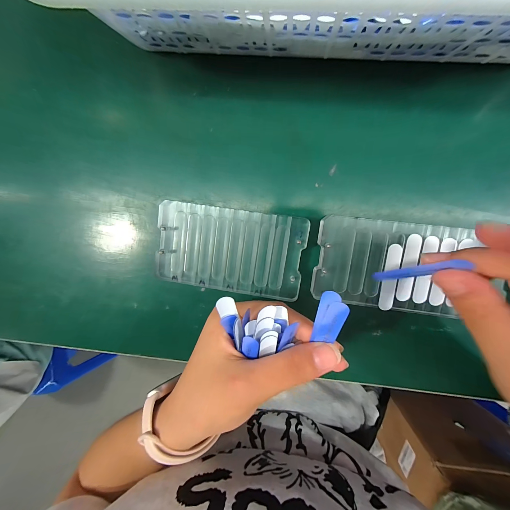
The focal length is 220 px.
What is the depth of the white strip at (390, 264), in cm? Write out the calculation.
Edges: (396, 243), (383, 310)
Actual span ≈ 5.2 cm
Span in the image = sqrt((396 - 383)^2 + (310 - 243)^2) = 68 px
Depth = focal length * actual span / span in the image = 220 * 5.2 / 68 = 16.8 cm
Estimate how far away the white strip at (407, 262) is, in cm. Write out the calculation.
Edges: (416, 233), (402, 301)
Actual span ≈ 5.2 cm
Span in the image = sqrt((416 - 402)^2 + (301 - 233)^2) = 69 px
Depth = focal length * actual span / span in the image = 220 * 5.2 / 69 = 16.6 cm
